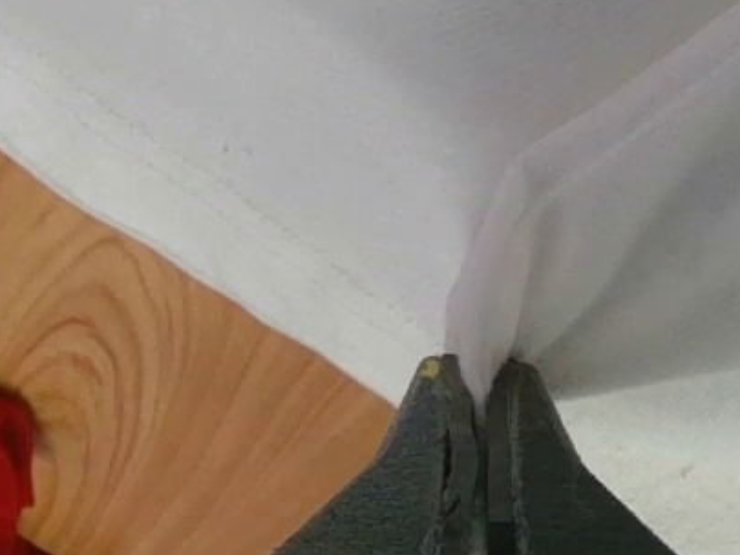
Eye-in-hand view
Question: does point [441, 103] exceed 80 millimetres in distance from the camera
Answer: Yep

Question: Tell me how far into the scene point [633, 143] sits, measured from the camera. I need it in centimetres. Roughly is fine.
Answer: Approx. 15 centimetres

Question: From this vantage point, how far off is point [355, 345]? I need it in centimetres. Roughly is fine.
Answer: Approx. 21 centimetres

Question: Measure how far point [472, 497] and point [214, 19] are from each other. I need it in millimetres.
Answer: Approx. 95 millimetres

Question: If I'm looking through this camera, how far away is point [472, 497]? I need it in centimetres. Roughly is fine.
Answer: Approx. 10 centimetres

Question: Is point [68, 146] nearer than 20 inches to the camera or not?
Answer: Yep

